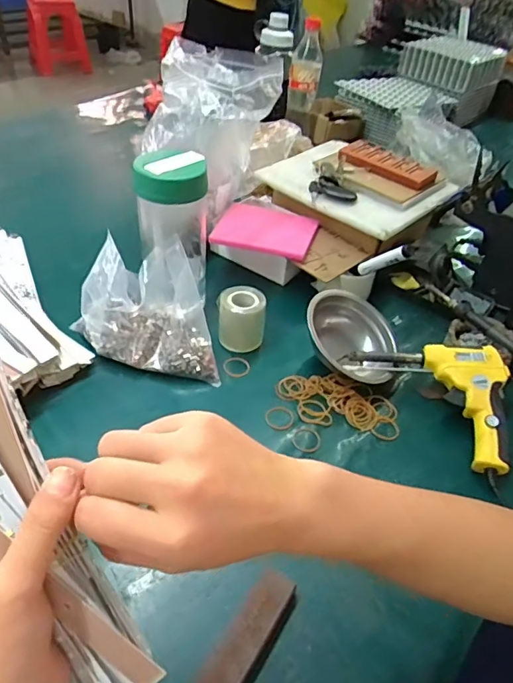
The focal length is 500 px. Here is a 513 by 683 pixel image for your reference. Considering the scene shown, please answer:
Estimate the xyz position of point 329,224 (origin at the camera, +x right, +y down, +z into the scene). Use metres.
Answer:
(0.117, -0.187, 0.793)

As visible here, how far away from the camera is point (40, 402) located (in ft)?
1.802

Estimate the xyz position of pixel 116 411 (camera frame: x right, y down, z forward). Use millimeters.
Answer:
(-157, 79, 559)

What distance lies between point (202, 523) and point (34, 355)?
375 mm

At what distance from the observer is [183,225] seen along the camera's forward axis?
0.618 meters

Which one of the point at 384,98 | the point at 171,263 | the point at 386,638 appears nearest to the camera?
the point at 386,638

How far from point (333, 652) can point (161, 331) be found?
15.13 inches

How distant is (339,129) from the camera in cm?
127.0

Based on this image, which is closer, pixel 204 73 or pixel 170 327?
pixel 170 327

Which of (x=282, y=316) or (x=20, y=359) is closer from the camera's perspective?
(x=20, y=359)

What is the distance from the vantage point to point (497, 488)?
505 mm

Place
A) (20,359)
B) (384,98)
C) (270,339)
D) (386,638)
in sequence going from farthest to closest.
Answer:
(384,98) → (270,339) → (20,359) → (386,638)

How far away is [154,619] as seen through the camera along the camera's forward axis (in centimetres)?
39.7

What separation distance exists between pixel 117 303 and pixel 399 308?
0.446 meters

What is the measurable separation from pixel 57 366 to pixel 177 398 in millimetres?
138

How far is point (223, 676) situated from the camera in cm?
35.4

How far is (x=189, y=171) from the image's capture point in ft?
1.818

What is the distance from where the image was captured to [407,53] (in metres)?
1.763

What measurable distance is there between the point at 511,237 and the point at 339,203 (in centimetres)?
25.4

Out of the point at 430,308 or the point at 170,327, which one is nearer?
the point at 170,327

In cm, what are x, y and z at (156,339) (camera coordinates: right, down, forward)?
(-12.2, -0.3, 60.6)

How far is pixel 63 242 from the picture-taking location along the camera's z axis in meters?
0.796

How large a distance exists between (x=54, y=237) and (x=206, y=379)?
15.93 inches
